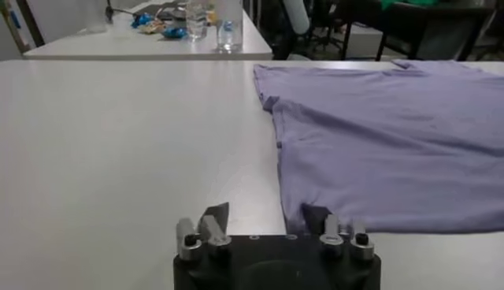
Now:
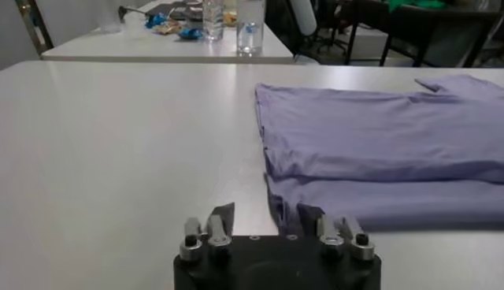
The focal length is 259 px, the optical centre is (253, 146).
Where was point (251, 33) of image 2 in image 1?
[230, 31]
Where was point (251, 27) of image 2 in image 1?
[228, 25]
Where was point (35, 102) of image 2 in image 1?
[10, 99]
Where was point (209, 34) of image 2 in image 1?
[192, 32]
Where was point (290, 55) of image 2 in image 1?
[270, 51]
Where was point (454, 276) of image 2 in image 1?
[386, 252]
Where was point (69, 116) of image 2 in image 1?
[43, 111]
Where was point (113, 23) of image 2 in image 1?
[99, 24]
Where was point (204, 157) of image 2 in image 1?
[166, 147]
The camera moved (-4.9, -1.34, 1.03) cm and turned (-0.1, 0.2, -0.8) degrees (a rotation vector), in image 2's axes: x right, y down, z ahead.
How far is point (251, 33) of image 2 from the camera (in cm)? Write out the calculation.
In image 1: (230, 31)
Lens distortion: small
Corrected for the turn = (230, 31) rotated by (0.1, -0.2, 0.8) degrees = (231, 30)
Shift in x = 231 − 251 = -20 px
Pixels from centre = 231 − 253 = -22 px
Depth = (focal length × move right − pixels from centre × move ahead) / shift = (259 × (-4.9) − (-22) × 1.03) / (-20) = (-1269.1 − (-22.66)) / (-20) = -1246.44 / (-20) = 62.3 cm
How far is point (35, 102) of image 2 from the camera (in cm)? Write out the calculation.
In image 1: (10, 99)
Lens distortion: small
Corrected for the turn = (10, 99) rotated by (0.1, -0.2, 0.8) degrees = (9, 95)
Shift in x = 9 − 35 = -26 px
Pixels from centre = 9 − 253 = -244 px
Depth = (focal length × move right − pixels from centre × move ahead) / shift = (259 × (-4.9) − (-244) × 1.03) / (-26) = (-1269.1 − (-251.32)) / (-26) = -1017.78 / (-26) = 39.1 cm
